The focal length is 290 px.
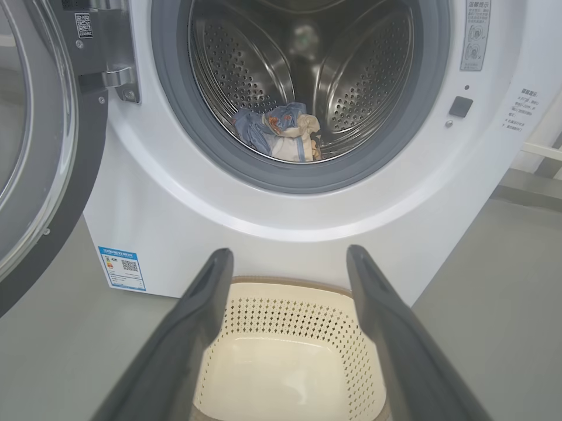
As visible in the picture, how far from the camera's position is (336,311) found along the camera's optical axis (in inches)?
19.78

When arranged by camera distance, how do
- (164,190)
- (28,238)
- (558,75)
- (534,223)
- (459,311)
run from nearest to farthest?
(28,238), (558,75), (164,190), (459,311), (534,223)

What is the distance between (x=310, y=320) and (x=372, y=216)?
0.235 meters

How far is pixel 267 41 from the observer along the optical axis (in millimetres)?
572

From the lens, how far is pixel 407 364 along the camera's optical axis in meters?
0.059

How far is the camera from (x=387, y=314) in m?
0.070

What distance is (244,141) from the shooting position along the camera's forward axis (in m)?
0.493

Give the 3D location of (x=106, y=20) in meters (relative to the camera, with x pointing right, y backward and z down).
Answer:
(-0.164, -0.266, -0.178)

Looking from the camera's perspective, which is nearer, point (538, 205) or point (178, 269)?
point (178, 269)

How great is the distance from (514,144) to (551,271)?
79.2 cm

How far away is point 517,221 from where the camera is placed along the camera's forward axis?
3.392 ft

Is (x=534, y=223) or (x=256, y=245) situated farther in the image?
(x=534, y=223)

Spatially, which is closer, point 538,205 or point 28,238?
point 28,238

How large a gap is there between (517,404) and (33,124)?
796 mm

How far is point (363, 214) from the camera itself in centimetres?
41.7

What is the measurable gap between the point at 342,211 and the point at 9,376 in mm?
558

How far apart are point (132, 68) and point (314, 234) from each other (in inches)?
12.39

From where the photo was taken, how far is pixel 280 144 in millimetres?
488

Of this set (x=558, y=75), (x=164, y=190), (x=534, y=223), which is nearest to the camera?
(x=558, y=75)

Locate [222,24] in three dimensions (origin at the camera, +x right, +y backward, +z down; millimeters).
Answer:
(-111, -534, -352)

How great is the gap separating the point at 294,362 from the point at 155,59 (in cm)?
50.5

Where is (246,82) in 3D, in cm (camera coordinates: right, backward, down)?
(-7.2, -59.9, -26.8)

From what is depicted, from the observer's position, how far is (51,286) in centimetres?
56.3
